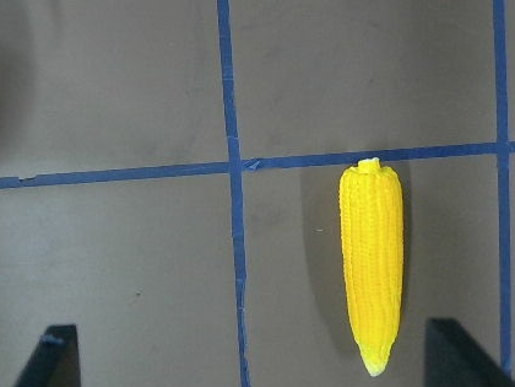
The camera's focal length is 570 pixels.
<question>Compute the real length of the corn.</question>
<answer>18.7 cm.</answer>
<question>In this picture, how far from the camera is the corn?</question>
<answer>45.7 cm.</answer>
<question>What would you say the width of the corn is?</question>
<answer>4.7 cm.</answer>
